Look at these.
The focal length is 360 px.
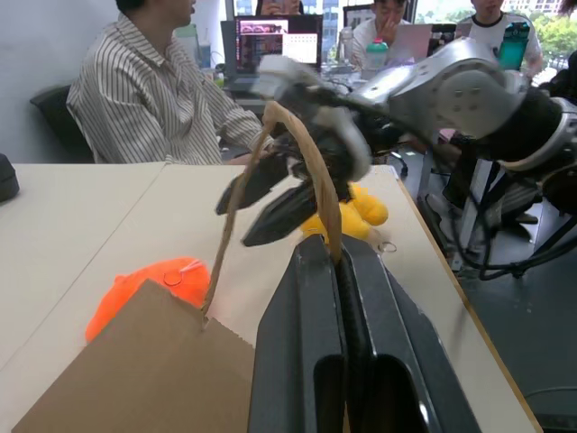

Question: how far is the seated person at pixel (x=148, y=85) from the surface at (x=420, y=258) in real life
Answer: about 85.1 cm

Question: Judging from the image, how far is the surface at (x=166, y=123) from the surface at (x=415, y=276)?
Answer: about 85.5 cm

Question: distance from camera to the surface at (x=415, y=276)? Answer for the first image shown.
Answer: about 40.4 cm

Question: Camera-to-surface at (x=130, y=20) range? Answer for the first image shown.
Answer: about 92.2 cm

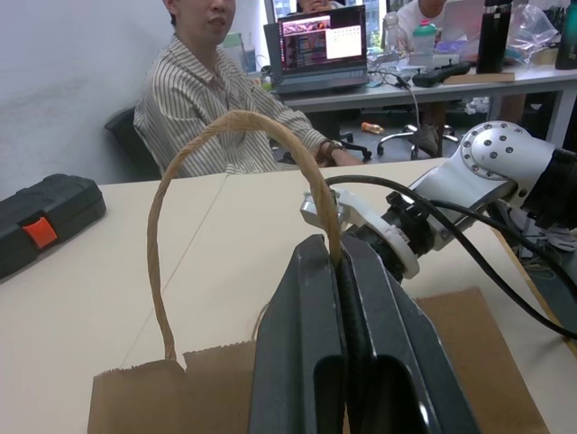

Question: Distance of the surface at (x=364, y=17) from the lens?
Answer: about 138.7 cm

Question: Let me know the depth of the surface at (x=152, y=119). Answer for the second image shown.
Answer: about 102.3 cm

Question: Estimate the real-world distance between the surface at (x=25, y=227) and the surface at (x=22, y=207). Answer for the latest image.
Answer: about 6.1 cm

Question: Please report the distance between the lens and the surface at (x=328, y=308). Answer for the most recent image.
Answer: about 6.6 cm

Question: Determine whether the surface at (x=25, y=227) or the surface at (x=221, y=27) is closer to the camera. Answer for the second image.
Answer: the surface at (x=25, y=227)

